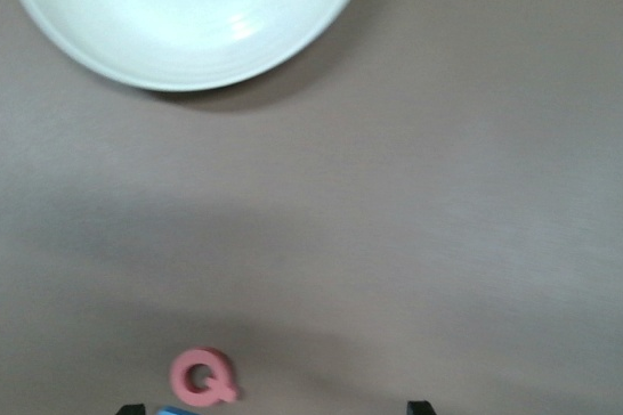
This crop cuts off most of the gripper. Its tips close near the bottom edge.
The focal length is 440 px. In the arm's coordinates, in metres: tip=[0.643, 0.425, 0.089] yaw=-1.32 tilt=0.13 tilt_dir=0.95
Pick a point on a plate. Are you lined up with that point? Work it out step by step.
Plate: pixel (148, 30)
Spot straight below the gripper: (300, 349)
Error right in the image ≈ -0.082 m
Error up in the image ≈ 0.183 m
Image right, in the arm's axes = (cos(yaw), sin(yaw)) = (cos(-1.32), sin(-1.32)) = (0.248, -0.969)
Image up, in the arm's axes = (-sin(yaw), cos(yaw)) = (0.969, 0.248)
Move = error right × image right + error up × image up = -0.082 × (0.248, -0.969) + 0.183 × (0.969, 0.248) = (0.157, 0.125) m
Target = tip + move = (0.643, 0.425) + (0.157, 0.125) = (0.800, 0.550) m
Length of the move = √(0.157² + 0.125²) = 0.201 m
Lined up (within 0.02 m)? 0.201 ≥ 0.02, so no
